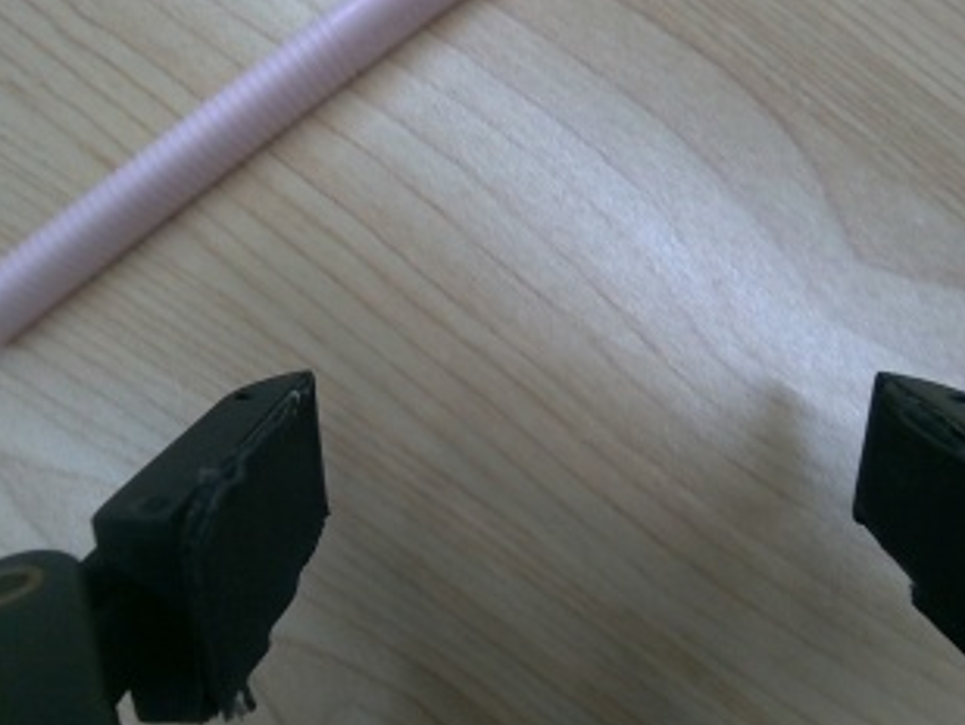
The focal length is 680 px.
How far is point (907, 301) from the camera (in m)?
0.12
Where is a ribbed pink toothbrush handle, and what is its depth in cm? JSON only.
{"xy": [188, 151], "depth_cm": 11.5}
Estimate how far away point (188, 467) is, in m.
0.07
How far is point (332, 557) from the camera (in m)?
0.12
